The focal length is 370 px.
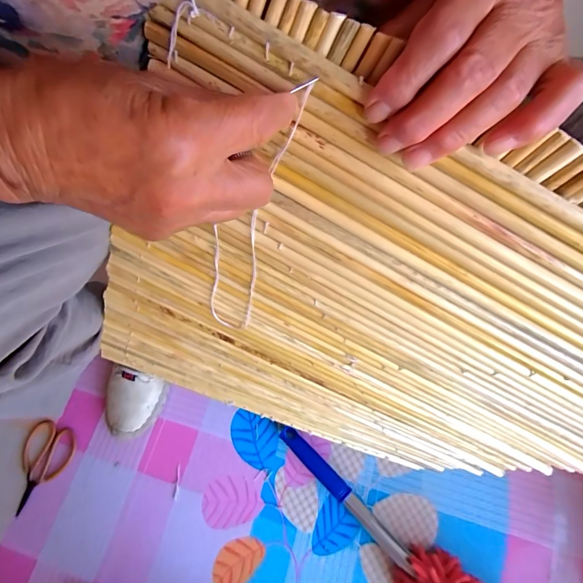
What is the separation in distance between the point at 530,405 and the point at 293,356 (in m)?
0.200

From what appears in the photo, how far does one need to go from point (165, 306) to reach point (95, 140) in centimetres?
25.3

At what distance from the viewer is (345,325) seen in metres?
0.310

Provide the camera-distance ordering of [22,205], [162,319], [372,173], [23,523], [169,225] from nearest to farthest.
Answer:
1. [169,225]
2. [372,173]
3. [22,205]
4. [162,319]
5. [23,523]

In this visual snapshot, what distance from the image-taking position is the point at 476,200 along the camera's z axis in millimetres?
200

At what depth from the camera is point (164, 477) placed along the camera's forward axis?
0.530m

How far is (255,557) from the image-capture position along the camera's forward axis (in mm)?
502

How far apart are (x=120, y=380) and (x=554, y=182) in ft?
1.751

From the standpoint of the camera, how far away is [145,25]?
191mm

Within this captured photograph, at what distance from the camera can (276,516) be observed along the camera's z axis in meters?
0.519

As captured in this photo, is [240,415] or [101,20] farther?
[240,415]

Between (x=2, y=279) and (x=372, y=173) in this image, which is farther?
(x=2, y=279)

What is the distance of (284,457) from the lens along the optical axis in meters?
0.544

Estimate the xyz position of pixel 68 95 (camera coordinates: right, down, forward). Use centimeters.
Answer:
(-8.1, -7.1, 12.9)

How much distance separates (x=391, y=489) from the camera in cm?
53.0

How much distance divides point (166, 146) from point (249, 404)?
404 millimetres

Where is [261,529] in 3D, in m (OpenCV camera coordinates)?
(-0.042, 0.318, 0.513)

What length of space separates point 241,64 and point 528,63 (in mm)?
133

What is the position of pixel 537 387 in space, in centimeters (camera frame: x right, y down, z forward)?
(18.1, 7.1, 28.8)

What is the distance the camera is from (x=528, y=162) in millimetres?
185

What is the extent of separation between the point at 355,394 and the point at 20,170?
13.25 inches

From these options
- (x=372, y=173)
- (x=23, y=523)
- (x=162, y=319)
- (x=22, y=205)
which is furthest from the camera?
(x=23, y=523)

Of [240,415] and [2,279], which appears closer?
[2,279]
